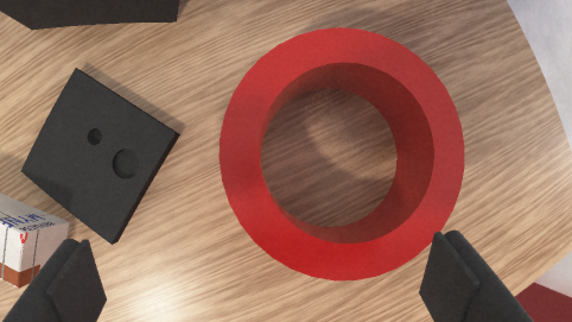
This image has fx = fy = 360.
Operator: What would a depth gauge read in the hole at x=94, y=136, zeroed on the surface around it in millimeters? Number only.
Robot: 6
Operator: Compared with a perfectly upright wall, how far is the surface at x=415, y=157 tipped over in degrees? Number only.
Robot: 0
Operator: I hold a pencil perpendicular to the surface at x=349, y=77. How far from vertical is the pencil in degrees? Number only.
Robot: 90
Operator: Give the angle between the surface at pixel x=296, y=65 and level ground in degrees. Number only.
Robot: 0
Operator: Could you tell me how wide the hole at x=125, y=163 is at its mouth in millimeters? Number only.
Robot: 16
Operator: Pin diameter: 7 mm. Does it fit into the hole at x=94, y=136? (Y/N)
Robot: Y
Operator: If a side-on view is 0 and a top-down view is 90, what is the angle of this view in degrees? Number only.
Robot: 87
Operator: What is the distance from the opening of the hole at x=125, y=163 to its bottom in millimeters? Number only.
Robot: 4
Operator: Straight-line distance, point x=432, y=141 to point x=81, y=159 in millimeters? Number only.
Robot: 181
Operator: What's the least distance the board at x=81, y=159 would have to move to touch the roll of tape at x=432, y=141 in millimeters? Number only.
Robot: 29
